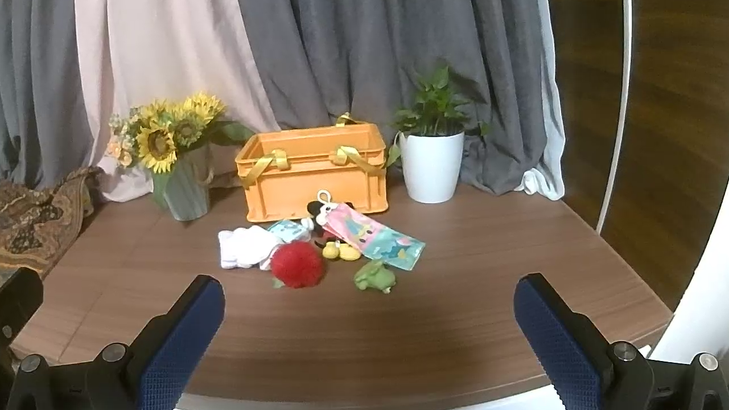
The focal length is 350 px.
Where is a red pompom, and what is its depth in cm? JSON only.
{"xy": [297, 265], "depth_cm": 50.3}
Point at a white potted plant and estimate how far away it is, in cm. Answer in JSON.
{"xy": [432, 158], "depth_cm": 69.3}
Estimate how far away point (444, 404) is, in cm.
33.8
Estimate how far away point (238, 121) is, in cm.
80.2
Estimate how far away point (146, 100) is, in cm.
71.9
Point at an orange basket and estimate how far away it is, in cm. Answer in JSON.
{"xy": [316, 172], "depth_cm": 67.0}
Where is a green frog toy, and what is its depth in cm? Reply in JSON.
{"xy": [375, 276], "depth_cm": 49.7}
